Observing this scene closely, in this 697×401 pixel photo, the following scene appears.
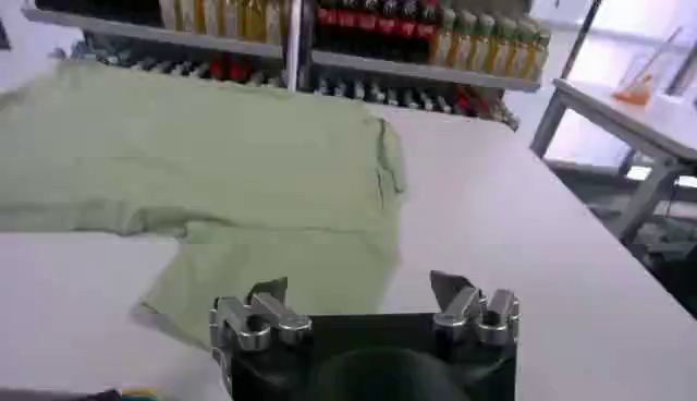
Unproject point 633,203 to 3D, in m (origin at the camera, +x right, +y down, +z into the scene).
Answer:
(0.720, -0.011, 0.917)

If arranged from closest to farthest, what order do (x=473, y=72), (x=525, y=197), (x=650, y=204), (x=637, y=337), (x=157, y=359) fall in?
(x=157, y=359), (x=637, y=337), (x=525, y=197), (x=650, y=204), (x=473, y=72)

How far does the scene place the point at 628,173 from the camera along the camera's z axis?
2341 millimetres

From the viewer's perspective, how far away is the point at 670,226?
4.775 feet

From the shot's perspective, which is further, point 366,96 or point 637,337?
point 366,96

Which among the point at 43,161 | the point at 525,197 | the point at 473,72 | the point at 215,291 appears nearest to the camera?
the point at 215,291

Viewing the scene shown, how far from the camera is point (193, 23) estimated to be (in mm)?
1261

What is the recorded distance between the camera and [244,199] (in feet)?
1.270

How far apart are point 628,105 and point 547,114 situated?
0.257 metres

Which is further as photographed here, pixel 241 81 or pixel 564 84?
pixel 241 81

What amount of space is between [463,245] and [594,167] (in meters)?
2.434

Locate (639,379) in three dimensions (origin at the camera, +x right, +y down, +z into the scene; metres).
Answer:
(0.221, 0.132, 0.275)

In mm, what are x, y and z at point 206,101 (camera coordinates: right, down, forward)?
(-245, -176, 601)

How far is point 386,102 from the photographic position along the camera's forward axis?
143.1cm

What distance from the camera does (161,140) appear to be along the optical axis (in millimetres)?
472

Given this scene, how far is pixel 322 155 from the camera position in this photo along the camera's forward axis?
19.81 inches

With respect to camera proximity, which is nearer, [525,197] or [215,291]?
[215,291]

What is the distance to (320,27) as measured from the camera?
1285mm

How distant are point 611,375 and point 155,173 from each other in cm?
47.2

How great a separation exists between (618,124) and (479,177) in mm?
741

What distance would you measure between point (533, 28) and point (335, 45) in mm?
718

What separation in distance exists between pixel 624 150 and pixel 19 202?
9.270 feet

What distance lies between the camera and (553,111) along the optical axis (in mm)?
1266
